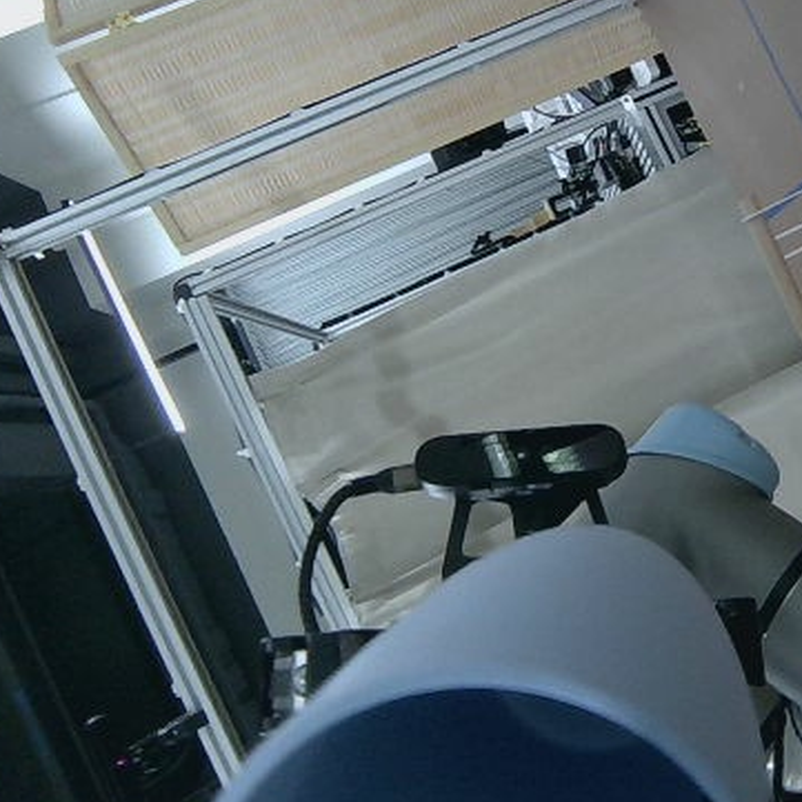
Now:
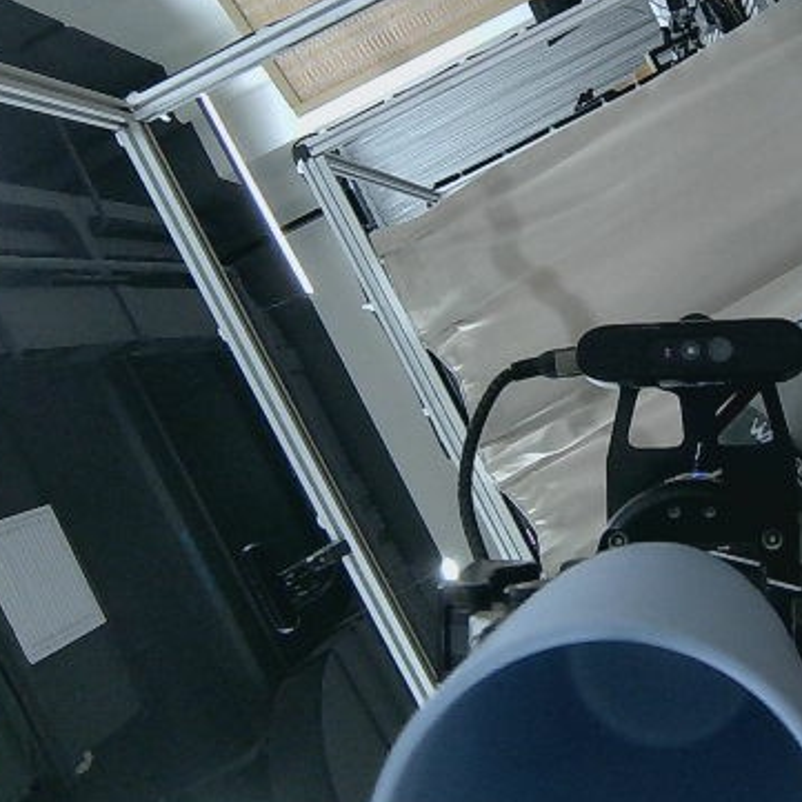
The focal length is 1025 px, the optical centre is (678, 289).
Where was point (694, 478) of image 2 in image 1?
moved
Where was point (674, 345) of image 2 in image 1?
moved
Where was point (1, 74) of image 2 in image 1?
out of view
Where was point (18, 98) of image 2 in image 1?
out of view
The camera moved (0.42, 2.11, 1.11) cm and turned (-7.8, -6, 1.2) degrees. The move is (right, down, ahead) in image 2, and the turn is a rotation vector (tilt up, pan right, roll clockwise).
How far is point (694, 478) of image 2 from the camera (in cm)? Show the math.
Same point in image 1: it moved, so can't triangulate
Depth ~ 38.1 cm
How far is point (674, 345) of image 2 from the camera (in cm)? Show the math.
Same point in image 1: it moved, so can't triangulate
Depth ~ 38.7 cm
